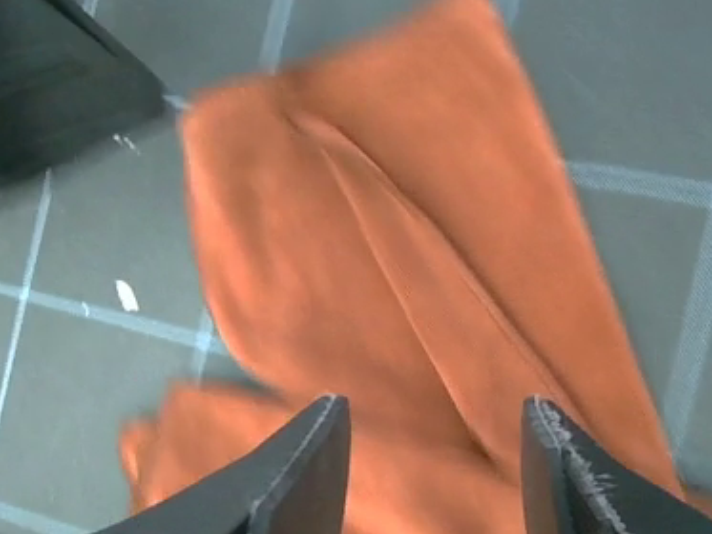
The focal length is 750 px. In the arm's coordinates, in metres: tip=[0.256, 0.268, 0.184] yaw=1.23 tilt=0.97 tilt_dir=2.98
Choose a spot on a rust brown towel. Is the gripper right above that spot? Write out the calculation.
Rust brown towel: pixel (397, 260)
Where the gripper would land: (541, 404)
Gap right in the picture ≈ -0.061 m
Gap up in the picture ≈ 0.061 m
Picture right, in the arm's axes = (cos(yaw), sin(yaw)) = (cos(1.23), sin(1.23)) = (0.334, 0.942)
Picture up, in the arm's axes = (-sin(yaw), cos(yaw)) = (-0.942, 0.334)
Move = gap right * picture right + gap up * picture up = -0.061 * (0.334, 0.942) + 0.061 * (-0.942, 0.334) = (-0.078, -0.037) m
Goal = tip + move = (0.256, 0.268) + (-0.078, -0.037) = (0.178, 0.231) m
Distance to move = sqrt((-0.078)^2 + (-0.037)^2) = 0.086 m
Lined up (within 0.02 m)? 0.086 >= 0.02, so no
